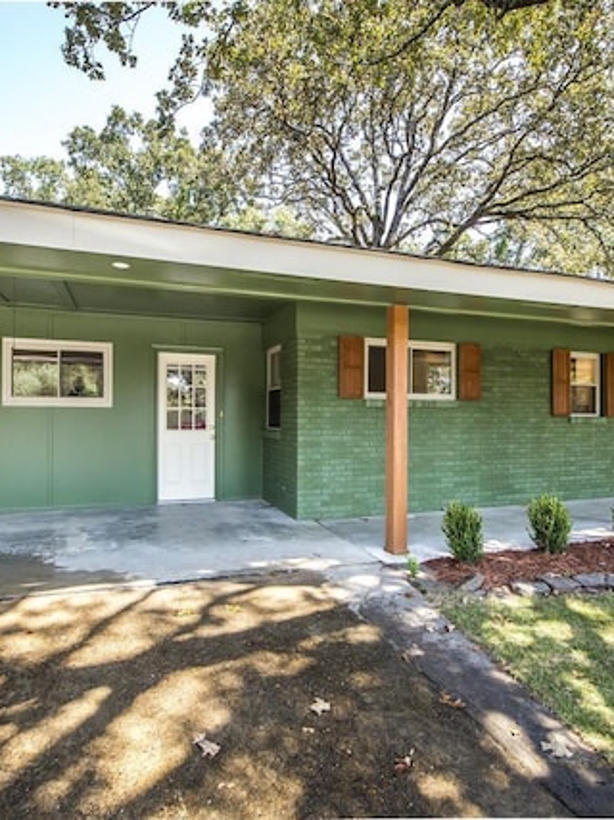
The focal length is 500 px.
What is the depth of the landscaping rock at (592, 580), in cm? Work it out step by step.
Edges: (572, 578), (607, 578)
True span ≈ 27.7 cm
Apparent span = 607 − 572 = 35 px
Distance = focal length × true span ÷ apparent span = 500 × 27.7 ÷ 35 = 395.7 cm
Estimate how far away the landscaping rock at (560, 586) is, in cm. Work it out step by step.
Edges: (542, 583), (579, 585)
True span ≈ 29.3 cm
Apparent span = √((579 − 542)² + (585 − 583)²) = 37 px
Distance = focal length × true span ÷ apparent span = 500 × 29.3 ÷ 37 = 395.9 cm
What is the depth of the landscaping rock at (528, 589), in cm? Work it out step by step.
Edges: (510, 589), (552, 588)
True span ≈ 31.6 cm
Apparent span = √((552 − 510)² + (589 − 588)²) = 42 px
Distance = focal length × true span ÷ apparent span = 500 × 31.6 ÷ 42 = 376.2 cm
